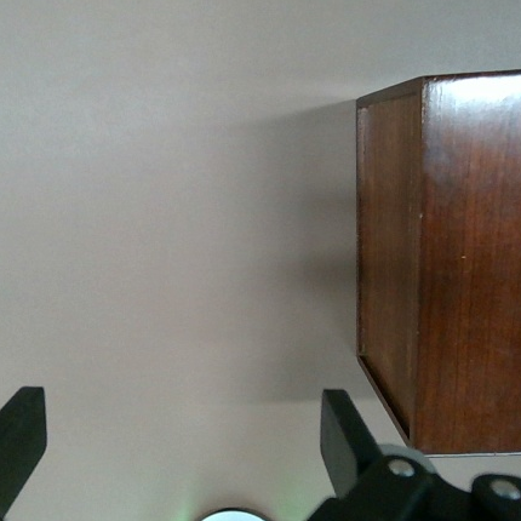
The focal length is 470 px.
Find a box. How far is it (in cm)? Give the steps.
Location: (475, 256)
Endpoints: (476, 73), (476, 451)
Span in the image = 451 - 73 = 378 px
Real span: about 33.7 cm
Depth = focal length * real span / span in the image = 470 * 33.7 / 378 = 41.9 cm
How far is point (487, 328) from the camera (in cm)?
41.0
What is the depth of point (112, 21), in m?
0.58
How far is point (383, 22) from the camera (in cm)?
56.1
